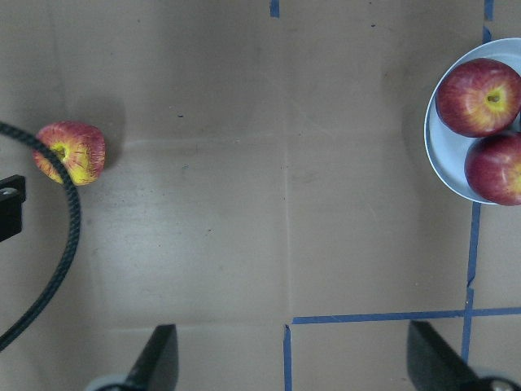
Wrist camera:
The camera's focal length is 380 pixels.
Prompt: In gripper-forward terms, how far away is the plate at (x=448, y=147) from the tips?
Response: 28.6 cm forward.

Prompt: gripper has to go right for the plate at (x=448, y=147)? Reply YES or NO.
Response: YES

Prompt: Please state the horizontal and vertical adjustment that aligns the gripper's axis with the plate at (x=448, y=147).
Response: 19.9 cm right, 8.6 cm up.

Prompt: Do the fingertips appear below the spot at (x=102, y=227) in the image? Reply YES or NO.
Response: YES.

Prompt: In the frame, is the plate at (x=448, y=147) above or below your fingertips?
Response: Above.

